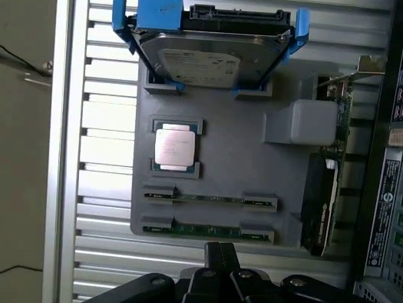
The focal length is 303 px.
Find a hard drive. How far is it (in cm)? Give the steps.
Position in the image: (211, 54)
Opposite edges: (119, 36), (296, 50)
Size in pixels = sqrt((296 - 119)^2 + (50 - 36)^2) = 178 px
Actual size: about 11.4 cm
Depth = focal length * actual size / size in pixels = 303 * 11.4 / 178 = 19.4 cm
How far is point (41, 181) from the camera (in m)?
1.168
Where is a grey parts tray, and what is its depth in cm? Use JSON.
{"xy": [258, 170], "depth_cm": 33.6}
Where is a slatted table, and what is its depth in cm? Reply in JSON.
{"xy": [104, 71], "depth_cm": 34.3}
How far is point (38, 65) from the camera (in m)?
1.139
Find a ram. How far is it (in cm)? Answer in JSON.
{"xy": [206, 230], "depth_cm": 33.5}
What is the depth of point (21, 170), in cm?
116.7
